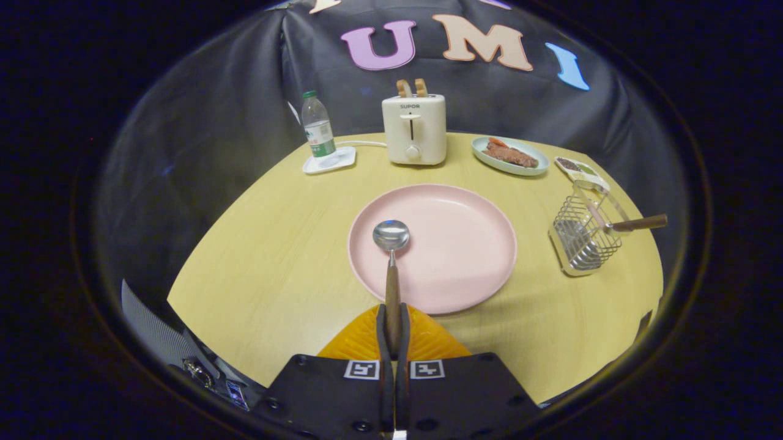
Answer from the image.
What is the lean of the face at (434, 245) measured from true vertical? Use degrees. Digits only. 89
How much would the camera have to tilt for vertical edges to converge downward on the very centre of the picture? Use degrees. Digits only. 45
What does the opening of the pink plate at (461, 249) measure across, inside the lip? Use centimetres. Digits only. 20.1
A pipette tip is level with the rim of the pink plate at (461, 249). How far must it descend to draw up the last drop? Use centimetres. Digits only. 2.5
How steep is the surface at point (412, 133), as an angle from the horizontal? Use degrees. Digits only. 89
